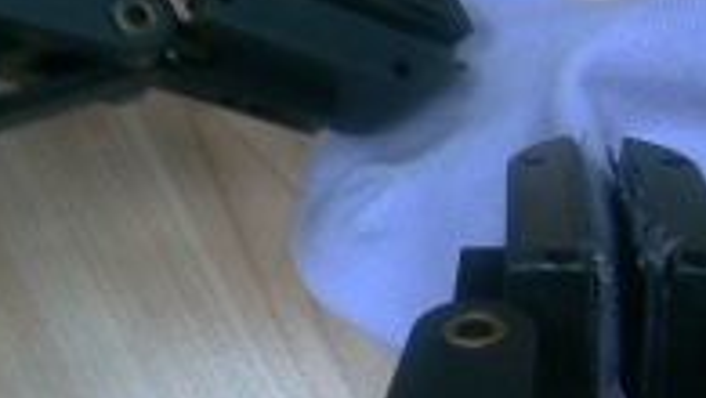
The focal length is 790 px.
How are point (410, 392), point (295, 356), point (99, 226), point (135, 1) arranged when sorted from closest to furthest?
1. point (410, 392)
2. point (135, 1)
3. point (295, 356)
4. point (99, 226)

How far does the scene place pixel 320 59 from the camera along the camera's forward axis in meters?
0.113

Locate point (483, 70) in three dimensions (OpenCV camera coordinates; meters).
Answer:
(0.019, -0.019, 0.114)

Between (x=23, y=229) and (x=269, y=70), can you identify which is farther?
(x=23, y=229)

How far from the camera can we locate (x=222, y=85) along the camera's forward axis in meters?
0.118

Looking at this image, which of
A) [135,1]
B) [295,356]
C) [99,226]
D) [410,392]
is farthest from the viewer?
[99,226]

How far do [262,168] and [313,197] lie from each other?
0.141 feet

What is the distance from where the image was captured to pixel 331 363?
0.145 m

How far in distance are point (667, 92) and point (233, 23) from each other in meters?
0.057

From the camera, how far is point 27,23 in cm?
10.0

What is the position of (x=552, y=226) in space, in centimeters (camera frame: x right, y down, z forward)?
(2.0, 0.3, 7.7)

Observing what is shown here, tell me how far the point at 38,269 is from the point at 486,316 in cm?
12.3

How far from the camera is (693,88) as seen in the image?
9.2 cm

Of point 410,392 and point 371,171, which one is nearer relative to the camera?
point 410,392

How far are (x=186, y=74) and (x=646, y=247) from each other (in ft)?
0.224

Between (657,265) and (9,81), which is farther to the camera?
(9,81)

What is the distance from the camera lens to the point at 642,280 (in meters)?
0.077

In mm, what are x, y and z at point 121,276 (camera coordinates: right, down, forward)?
(-43, 15, 165)

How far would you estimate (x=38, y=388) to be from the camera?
161mm

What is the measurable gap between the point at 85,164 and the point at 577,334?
130 millimetres

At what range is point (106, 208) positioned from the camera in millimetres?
172

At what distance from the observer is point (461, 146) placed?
10.4 centimetres

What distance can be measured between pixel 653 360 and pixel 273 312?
0.295 ft
